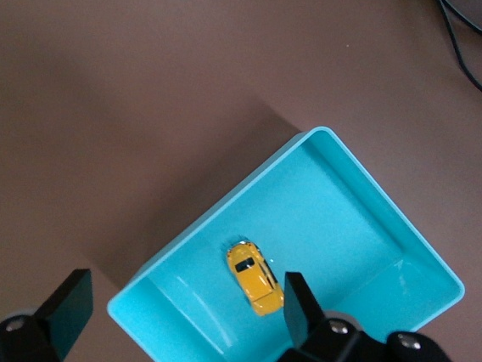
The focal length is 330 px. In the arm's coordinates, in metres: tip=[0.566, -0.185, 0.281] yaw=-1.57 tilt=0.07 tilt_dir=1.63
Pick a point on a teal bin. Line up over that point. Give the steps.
Teal bin: pixel (318, 217)
Spot straight below the gripper: (218, 178)
Error right in the picture ≈ 0.135 m
Error up in the picture ≈ -0.053 m
Picture right, in the arm's axes = (cos(yaw), sin(yaw)) = (cos(-1.57), sin(-1.57)) = (0.001, -1.000)
Picture up, in the arm's axes = (-sin(yaw), cos(yaw)) = (1.000, 0.001)
Move = error right × picture right + error up × picture up = 0.135 × (0.001, -1.000) + (-0.053) × (1.000, 0.001) = (-0.053, -0.135) m
Target = tip + move = (0.566, -0.185) + (-0.053, -0.135) = (0.513, -0.320) m
Length of the move = √((-0.053)² + (-0.135)²) = 0.145 m
Lined up before the move (within 0.02 m)? 0.145 ≥ 0.02, so no
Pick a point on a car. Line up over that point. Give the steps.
Car: pixel (247, 263)
Spot straight below the gripper: (218, 178)
Error right in the picture ≈ 0.039 m
Error up in the picture ≈ -0.108 m
Picture right, in the arm's axes = (cos(yaw), sin(yaw)) = (cos(-1.57), sin(-1.57)) = (0.001, -1.000)
Picture up, in the arm's axes = (-sin(yaw), cos(yaw)) = (1.000, 0.001)
Move = error right × picture right + error up × picture up = 0.039 × (0.001, -1.000) + (-0.108) × (1.000, 0.001) = (-0.108, -0.039) m
Target = tip + move = (0.566, -0.185) + (-0.108, -0.039) = (0.458, -0.224) m
Length of the move = √((-0.108)² + (-0.039)²) = 0.115 m
Lined up before the move (within 0.02 m)? 0.115 ≥ 0.02, so no
